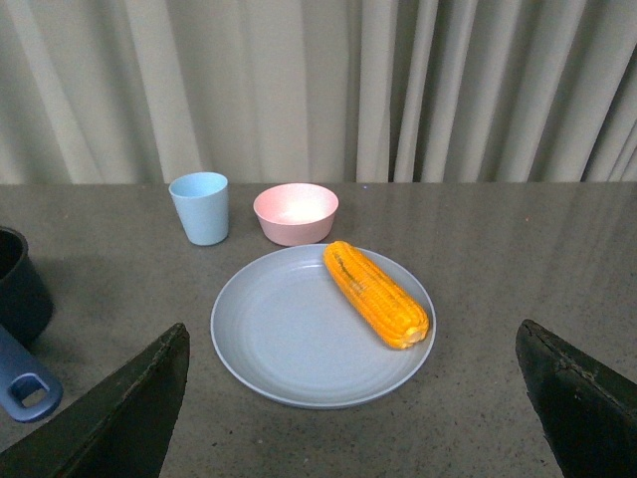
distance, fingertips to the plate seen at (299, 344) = 31 cm.
